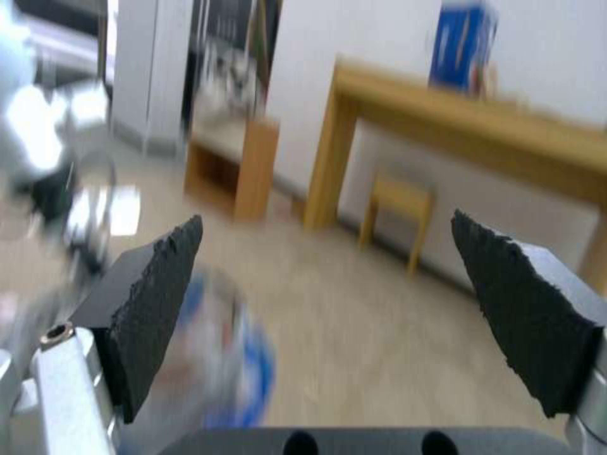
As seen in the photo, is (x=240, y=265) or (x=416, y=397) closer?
(x=416, y=397)

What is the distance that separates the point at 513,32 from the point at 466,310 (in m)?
1.163

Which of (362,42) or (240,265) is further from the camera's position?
(362,42)

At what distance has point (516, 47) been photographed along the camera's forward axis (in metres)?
1.648

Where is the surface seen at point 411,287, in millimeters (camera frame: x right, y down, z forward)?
(605, 241, 1692)

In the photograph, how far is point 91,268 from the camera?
1.218ft

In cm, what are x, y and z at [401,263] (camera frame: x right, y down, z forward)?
(64.0, 16.3, 198.4)

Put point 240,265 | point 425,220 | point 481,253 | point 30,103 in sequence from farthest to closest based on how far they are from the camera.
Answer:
point 425,220, point 240,265, point 30,103, point 481,253

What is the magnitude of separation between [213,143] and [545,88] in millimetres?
1778

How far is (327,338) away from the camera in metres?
1.087

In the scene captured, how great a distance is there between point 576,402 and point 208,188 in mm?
1905

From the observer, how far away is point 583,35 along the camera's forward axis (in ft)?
4.896

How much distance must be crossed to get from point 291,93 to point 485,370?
6.625 feet

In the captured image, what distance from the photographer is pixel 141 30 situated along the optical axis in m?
2.233

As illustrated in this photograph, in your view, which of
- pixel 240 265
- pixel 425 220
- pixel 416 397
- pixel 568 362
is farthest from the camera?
pixel 425 220

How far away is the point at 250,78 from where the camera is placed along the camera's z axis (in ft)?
5.530

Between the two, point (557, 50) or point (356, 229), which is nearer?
point (557, 50)

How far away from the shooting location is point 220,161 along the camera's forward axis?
1.952m

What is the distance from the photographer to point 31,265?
983 mm

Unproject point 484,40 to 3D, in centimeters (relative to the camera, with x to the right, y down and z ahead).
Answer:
(91.5, -71.3, 153.1)

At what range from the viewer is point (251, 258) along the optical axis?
142.7 cm

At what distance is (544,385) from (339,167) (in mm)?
2038

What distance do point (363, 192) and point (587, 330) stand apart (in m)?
2.218
